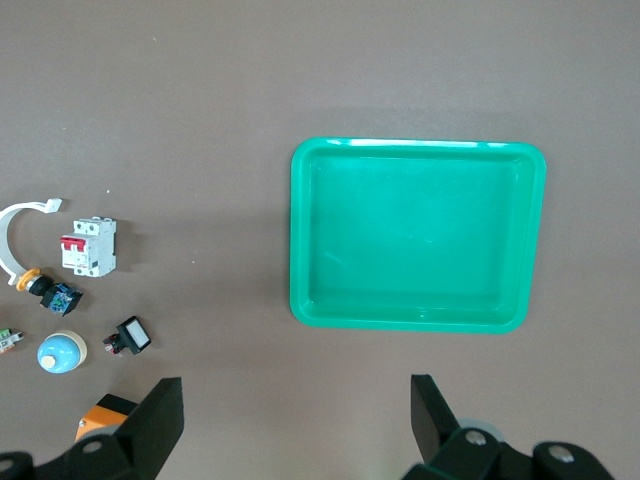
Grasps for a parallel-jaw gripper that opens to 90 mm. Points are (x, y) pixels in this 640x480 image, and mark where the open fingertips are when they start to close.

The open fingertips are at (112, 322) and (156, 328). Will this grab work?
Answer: Yes

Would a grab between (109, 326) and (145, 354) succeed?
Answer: Yes

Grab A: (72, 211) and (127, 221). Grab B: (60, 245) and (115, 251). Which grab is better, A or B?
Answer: B

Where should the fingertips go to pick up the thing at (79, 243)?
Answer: [[60, 224], [115, 246]]

